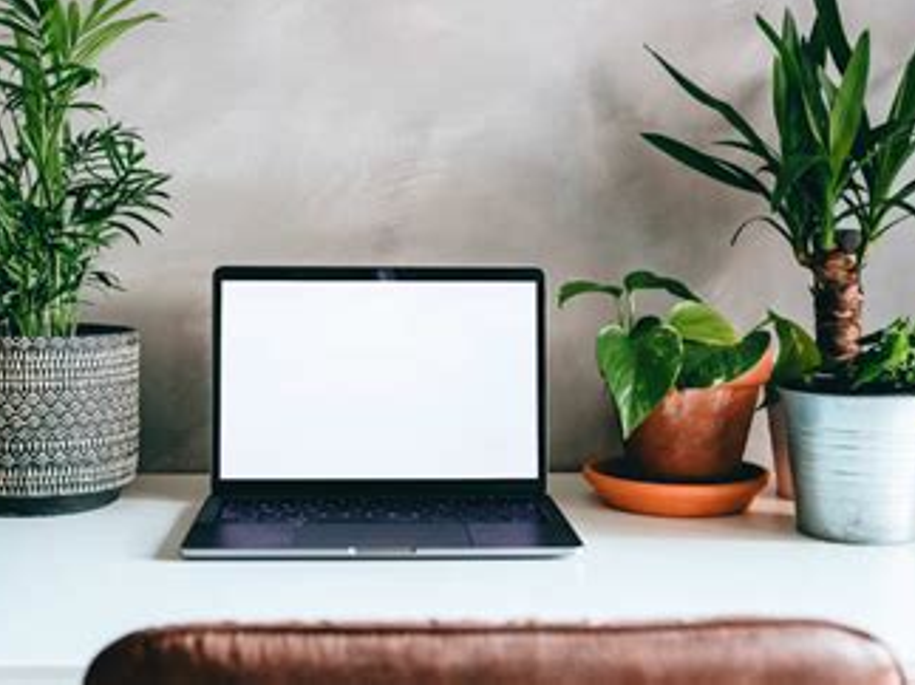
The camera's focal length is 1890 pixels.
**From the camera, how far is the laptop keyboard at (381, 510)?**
About 166.5 centimeters from the camera.

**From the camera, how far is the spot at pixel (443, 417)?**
About 173.3 centimeters from the camera.

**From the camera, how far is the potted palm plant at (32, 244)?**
About 166.8 centimeters from the camera.

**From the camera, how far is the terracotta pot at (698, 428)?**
About 169.5 centimeters from the camera.

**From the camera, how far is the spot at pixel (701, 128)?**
About 189.2 centimeters from the camera.

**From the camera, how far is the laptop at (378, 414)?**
About 173.2 centimeters from the camera.

